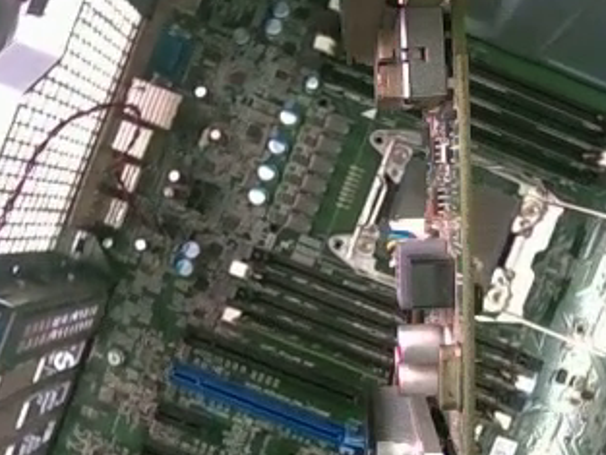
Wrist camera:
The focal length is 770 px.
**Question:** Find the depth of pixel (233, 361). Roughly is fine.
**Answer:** Approximately 37 centimetres

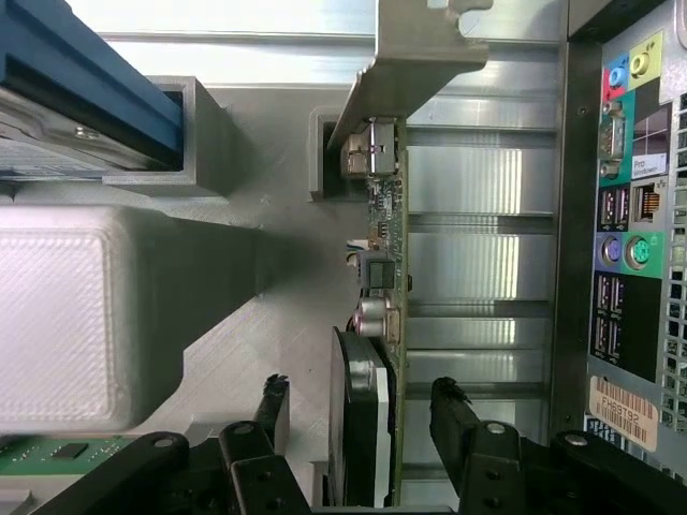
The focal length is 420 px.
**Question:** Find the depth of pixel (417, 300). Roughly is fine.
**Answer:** Approximately 20 centimetres

